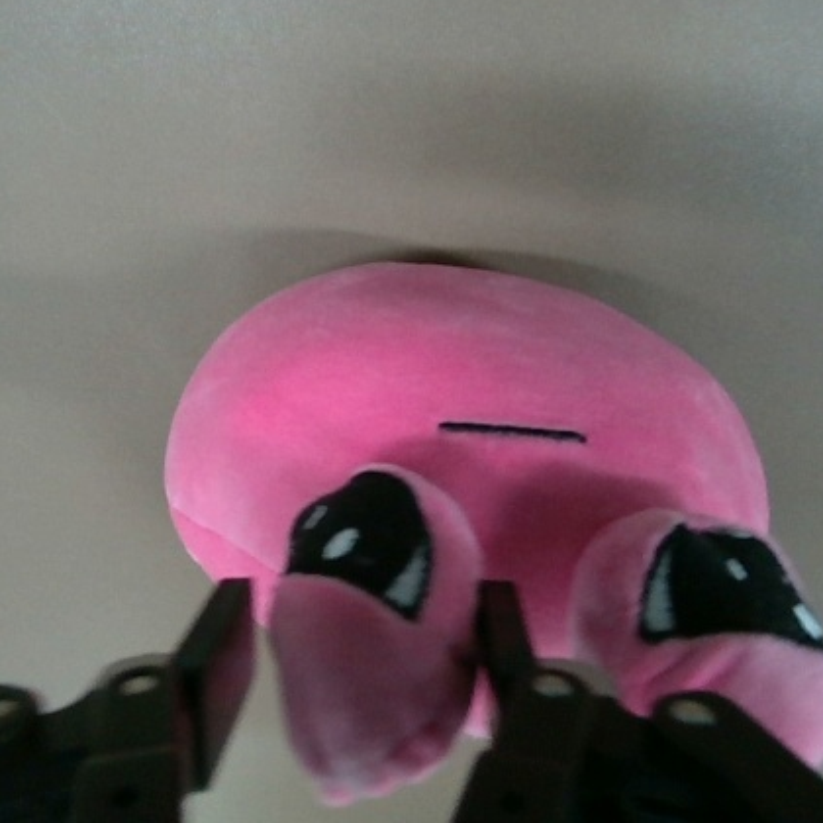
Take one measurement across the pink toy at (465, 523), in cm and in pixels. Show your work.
Physical size ≈ 16.1 cm
Opposite edges: (189, 547), (766, 499)
Apparent size = √((766 - 189)² + (547 - 499)²) = 579 px
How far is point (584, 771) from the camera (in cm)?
10.3
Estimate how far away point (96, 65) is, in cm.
26.4
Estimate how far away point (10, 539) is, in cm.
34.2
